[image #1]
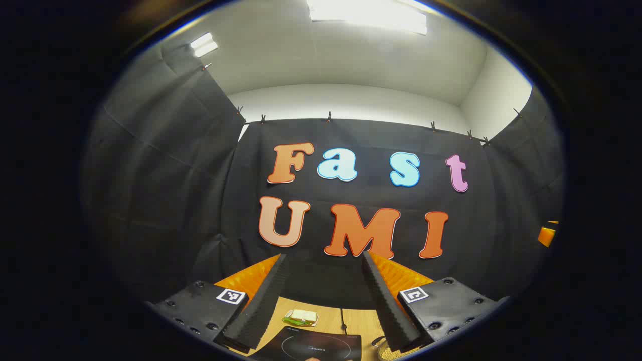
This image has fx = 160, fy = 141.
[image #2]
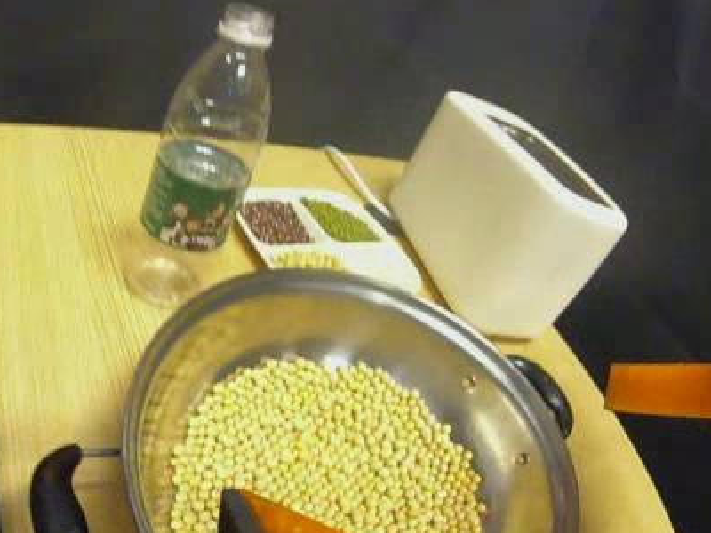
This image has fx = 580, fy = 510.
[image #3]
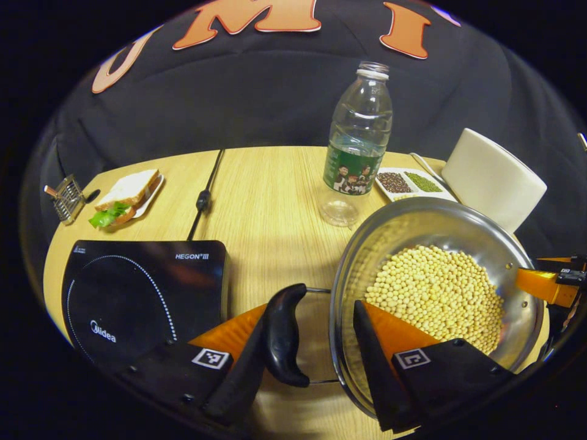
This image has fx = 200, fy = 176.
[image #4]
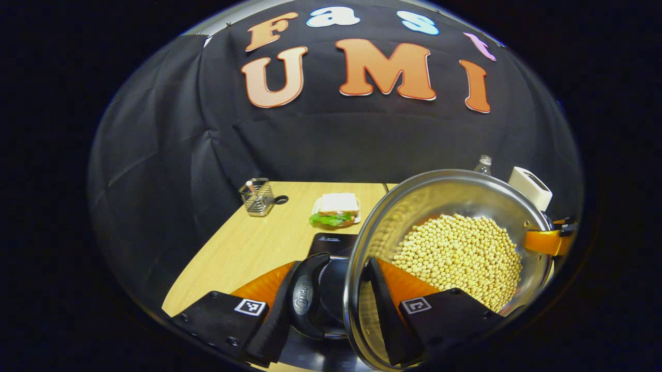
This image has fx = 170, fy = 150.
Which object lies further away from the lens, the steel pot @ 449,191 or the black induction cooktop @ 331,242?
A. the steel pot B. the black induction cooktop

B

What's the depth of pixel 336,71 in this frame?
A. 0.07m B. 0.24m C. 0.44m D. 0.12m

C

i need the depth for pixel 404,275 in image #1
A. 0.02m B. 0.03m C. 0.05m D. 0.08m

D

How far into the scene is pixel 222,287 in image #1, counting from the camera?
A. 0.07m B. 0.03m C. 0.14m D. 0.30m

A

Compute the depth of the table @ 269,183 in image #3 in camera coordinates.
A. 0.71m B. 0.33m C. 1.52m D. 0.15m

B

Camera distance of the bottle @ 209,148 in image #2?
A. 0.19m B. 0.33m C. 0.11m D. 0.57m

B

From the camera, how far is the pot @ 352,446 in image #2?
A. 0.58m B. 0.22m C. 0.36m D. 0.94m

C

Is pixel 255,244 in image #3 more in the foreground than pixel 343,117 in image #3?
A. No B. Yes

A

